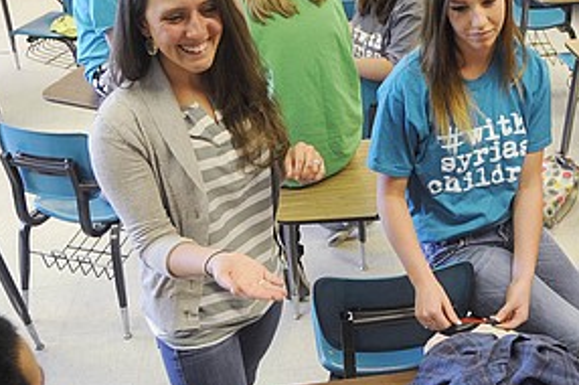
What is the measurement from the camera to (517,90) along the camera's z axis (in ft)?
5.92

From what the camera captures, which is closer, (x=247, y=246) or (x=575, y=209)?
(x=247, y=246)

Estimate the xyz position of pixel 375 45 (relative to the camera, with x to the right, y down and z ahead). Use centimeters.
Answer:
(34, -58, 293)

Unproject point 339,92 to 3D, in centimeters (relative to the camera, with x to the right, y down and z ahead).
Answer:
(16, -31, 232)

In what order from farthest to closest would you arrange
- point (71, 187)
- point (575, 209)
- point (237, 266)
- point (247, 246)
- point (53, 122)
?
point (53, 122)
point (575, 209)
point (71, 187)
point (247, 246)
point (237, 266)

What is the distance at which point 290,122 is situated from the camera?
2.33 m

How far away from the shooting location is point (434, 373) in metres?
1.43

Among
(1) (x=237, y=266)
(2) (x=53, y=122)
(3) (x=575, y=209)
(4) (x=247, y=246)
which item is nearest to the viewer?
(1) (x=237, y=266)

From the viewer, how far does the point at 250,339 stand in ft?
5.94

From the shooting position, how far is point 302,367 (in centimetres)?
276

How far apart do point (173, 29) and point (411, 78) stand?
0.56m

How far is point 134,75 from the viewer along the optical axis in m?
1.55

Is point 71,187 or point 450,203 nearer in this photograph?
point 450,203

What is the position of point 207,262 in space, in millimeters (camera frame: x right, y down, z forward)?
(-155, 136, 1503)

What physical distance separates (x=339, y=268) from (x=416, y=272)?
1.58 meters

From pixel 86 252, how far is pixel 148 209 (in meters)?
2.12

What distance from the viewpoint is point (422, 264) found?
5.61 ft

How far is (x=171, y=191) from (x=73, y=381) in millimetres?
1521

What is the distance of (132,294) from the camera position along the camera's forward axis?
3.26 meters

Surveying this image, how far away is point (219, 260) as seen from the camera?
148cm

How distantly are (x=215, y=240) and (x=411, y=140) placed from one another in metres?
0.51

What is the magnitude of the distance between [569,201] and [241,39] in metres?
1.71
